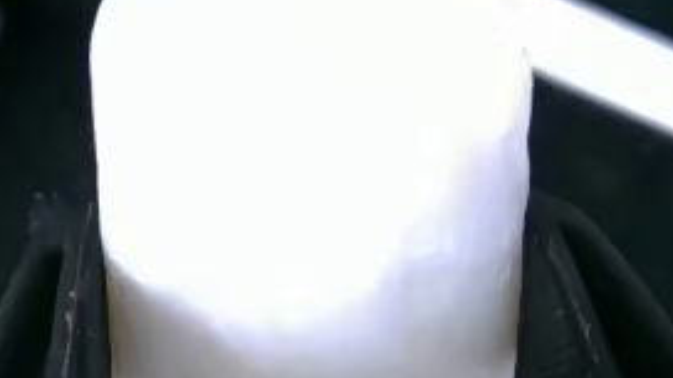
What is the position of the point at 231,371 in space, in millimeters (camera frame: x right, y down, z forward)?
(-14, 24, 104)

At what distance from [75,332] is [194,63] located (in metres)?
0.036

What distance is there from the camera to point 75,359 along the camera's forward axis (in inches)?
3.40

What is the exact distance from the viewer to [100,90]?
0.101 m

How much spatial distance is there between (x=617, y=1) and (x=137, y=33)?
12.5 centimetres

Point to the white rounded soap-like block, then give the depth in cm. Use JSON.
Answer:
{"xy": [312, 243], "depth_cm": 10.2}

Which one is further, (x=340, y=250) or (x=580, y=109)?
(x=580, y=109)

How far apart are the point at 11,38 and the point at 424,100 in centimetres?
10.6

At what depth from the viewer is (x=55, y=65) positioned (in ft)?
0.556

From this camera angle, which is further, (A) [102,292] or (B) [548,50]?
(B) [548,50]

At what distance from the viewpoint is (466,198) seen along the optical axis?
104 millimetres

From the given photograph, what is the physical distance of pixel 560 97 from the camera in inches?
7.39

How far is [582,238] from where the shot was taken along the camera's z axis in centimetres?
10.6

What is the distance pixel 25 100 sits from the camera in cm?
16.9

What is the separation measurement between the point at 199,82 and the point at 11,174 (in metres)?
0.090

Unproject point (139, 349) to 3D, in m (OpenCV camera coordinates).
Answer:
(-0.027, 0.022, 0.104)

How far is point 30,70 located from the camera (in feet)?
0.554

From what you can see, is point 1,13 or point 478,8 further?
point 1,13
